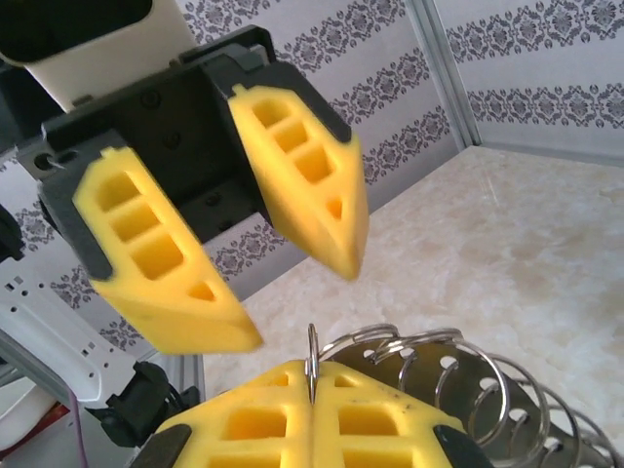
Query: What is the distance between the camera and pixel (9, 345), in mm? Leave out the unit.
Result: 665
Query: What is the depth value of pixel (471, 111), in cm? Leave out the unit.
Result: 84
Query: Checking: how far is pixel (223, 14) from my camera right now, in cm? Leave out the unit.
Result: 67
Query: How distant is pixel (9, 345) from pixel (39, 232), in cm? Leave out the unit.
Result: 20
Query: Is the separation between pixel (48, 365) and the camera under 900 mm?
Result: yes
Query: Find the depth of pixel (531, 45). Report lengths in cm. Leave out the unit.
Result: 61
